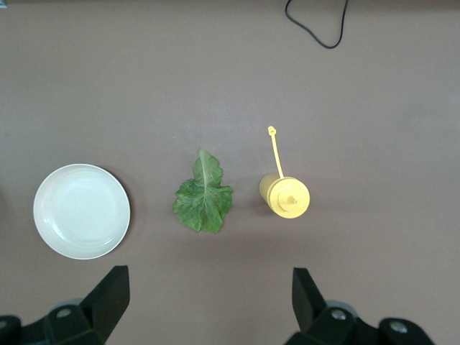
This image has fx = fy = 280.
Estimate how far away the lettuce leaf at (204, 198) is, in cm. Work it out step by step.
True size ~ 14.2 cm
Edges: (189, 227), (221, 168)
Size in pixels = sqrt((221 - 189)**2 + (227 - 168)**2) = 67 px
Depth = focal length * true size / size in pixels = 280 * 14.2 / 67 = 59.3 cm
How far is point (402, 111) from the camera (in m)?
0.580
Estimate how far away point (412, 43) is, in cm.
57.3
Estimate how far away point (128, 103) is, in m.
0.579
